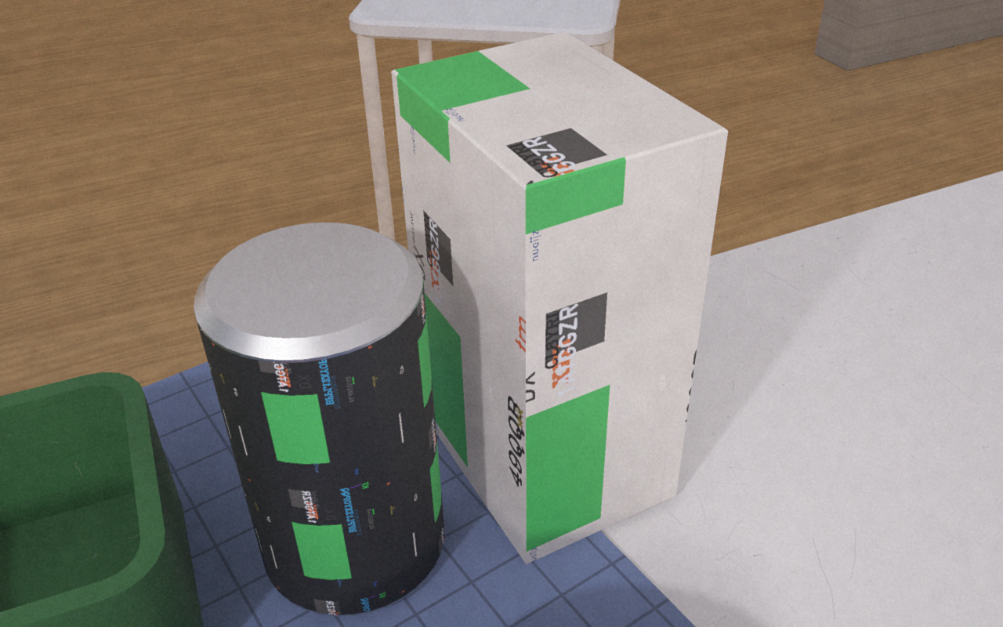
Question: Depth-wise, which is further back, the can at pixel (x=329, y=411) or point (x=314, y=585)?
Answer: Point (x=314, y=585) is further away.

Question: Depth check: which is nearer the camera, point (x=320, y=578) or point (x=555, y=157)?
Answer: Point (x=555, y=157) is closer to the camera.

Question: From the camera, how far is the box at pixel (x=558, y=277) (cm)? No need to be exact.
Answer: Estimated at 26 cm.

Question: Tell me which of point (x=675, y=303) and point (x=33, y=378) is more distant from the lens.
Answer: Farther: point (x=33, y=378)

Question: So is point (x=445, y=114) further from the camera than 70 cm, would you say?
Answer: Nope.

Question: How far is point (x=809, y=164) from where the picture was taken (cm)? No need to be exact.
Answer: 205 cm.

Question: Not the pixel distance, the real one: how far is the can at pixel (x=329, y=411) from the box at pixel (x=558, y=277) (cm)? No need to be exact.
Answer: That's roughly 7 cm.

